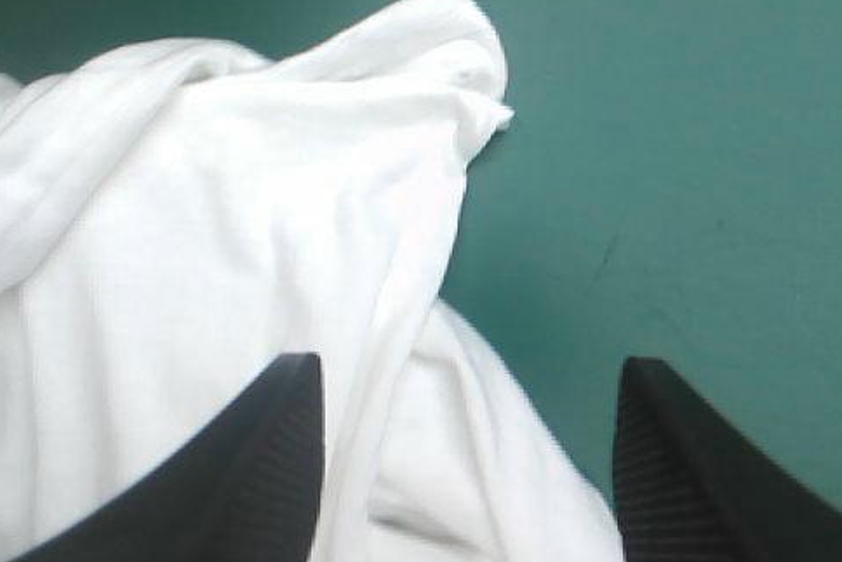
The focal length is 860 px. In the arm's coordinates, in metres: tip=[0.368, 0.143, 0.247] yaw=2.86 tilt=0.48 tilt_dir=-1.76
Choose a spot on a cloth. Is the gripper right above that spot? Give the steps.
Cloth: at (167, 214)
Where the gripper would land: (485, 345)
Offset right in the image ≈ -0.103 m
Offset up in the image ≈ 0.040 m
Image right, in the arm's axes = (cos(yaw), sin(yaw)) = (cos(2.86), sin(2.86)) = (-0.961, 0.278)
Image up, in the arm's axes = (-sin(yaw), cos(yaw)) = (-0.278, -0.961)
Move = offset right × image right + offset up × image up = -0.103 × (-0.961, 0.278) + 0.040 × (-0.278, -0.961) = (0.088, -0.067) m
Target = tip + move = (0.368, 0.143) + (0.088, -0.067) = (0.456, 0.076) m
Distance to move = √(0.088² + (-0.067)²) = 0.111 m
Lined up (within 0.02 m)? 0.111 ≥ 0.02, so no
